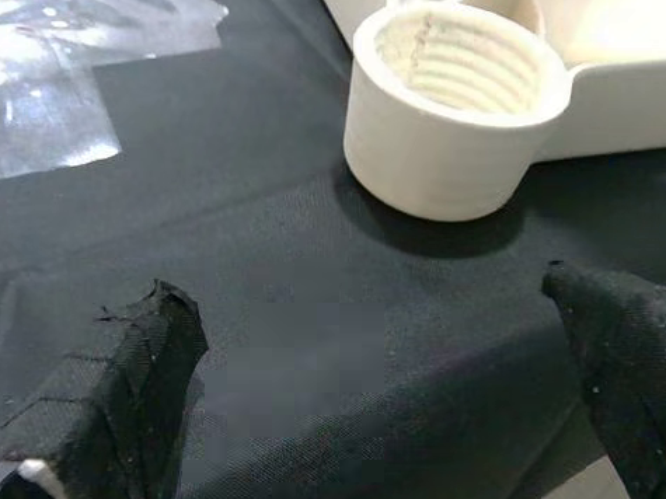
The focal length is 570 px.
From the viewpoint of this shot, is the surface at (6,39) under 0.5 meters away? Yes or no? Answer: yes
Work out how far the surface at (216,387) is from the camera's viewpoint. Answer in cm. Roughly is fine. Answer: 13 centimeters
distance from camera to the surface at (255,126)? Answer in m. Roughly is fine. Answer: 0.19 meters
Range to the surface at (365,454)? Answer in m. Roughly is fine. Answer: 0.13 meters
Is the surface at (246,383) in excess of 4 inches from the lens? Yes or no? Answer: yes
